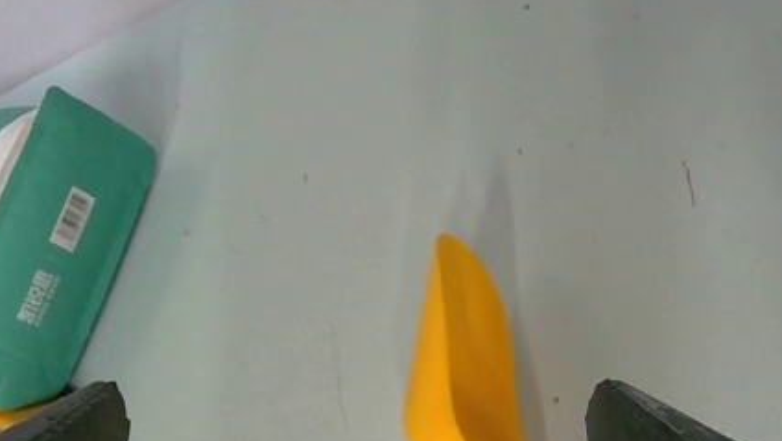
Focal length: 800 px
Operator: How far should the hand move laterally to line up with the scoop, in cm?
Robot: right by 4.5 centimetres
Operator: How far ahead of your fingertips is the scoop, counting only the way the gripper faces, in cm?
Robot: 9.9 centimetres
